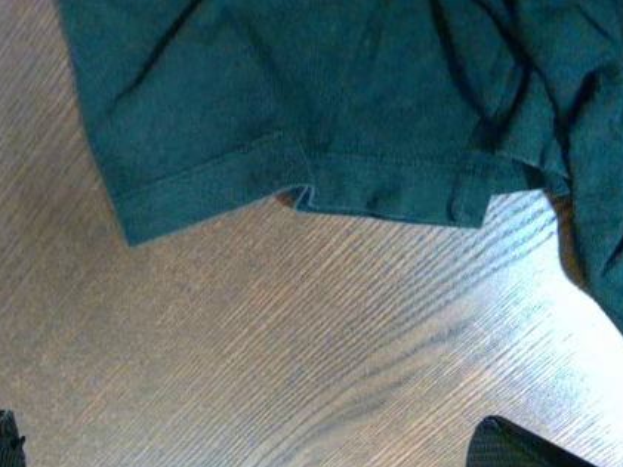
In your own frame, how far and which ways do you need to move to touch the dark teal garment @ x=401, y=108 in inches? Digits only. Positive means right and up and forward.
(2.5, 1.9, 5.2)
